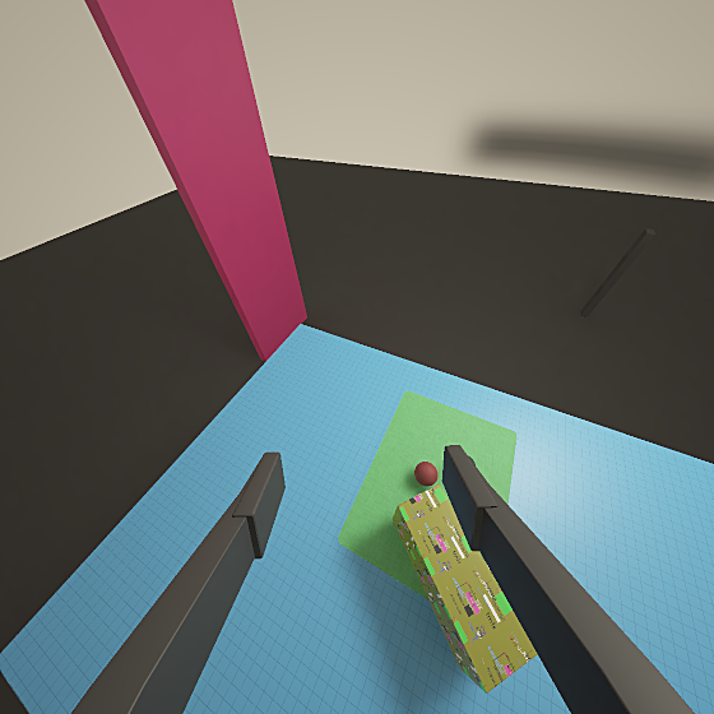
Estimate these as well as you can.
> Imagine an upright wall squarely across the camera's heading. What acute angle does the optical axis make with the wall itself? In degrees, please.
40°
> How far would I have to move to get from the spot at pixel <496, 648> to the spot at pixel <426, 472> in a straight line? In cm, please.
20.2 centimetres
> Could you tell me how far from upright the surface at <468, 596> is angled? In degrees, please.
90°
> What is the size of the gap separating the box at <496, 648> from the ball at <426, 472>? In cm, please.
1.8 centimetres
